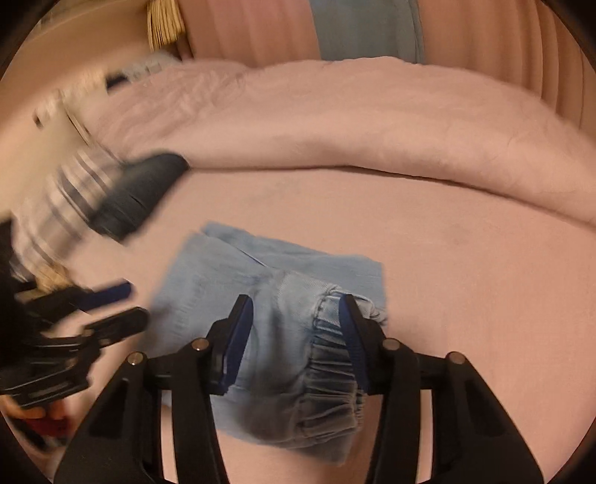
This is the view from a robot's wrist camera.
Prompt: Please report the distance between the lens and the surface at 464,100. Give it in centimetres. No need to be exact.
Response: Roughly 36 cm from the viewpoint.

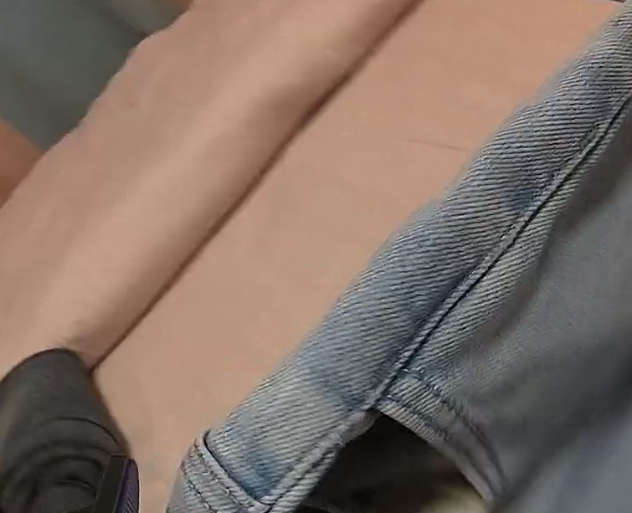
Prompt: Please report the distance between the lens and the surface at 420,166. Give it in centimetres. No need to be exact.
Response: Roughly 33 cm from the viewpoint.

